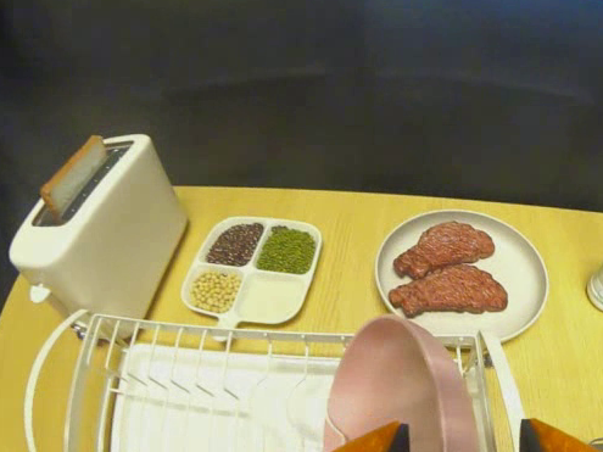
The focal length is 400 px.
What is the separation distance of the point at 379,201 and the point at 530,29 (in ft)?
1.12

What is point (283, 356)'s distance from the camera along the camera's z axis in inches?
15.32

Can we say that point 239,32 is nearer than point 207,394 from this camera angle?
No

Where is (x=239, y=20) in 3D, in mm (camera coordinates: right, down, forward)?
(-114, -300, 458)

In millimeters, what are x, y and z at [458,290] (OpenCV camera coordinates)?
(168, 80, 402)

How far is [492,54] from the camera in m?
0.41

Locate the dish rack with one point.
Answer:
(95, 422)

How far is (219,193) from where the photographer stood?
25.43 inches

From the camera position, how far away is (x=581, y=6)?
32.0 centimetres

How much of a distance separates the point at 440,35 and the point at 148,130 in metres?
0.46

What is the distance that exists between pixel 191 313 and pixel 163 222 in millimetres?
143

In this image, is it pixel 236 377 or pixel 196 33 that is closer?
pixel 236 377

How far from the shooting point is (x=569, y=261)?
0.44 m

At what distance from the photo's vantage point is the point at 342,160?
583 mm

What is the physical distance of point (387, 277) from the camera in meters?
0.44

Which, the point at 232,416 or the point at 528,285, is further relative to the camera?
the point at 528,285

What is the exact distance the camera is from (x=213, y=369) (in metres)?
0.40

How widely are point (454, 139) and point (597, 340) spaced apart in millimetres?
356

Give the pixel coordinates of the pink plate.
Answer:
[402,397]
